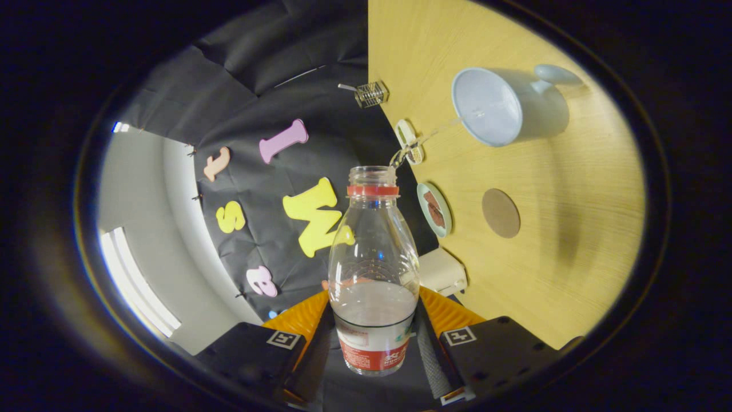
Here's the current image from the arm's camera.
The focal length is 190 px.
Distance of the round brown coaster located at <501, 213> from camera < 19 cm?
No

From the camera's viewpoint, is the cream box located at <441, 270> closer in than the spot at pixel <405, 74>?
No

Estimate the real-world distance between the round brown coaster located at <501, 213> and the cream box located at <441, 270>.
315 mm

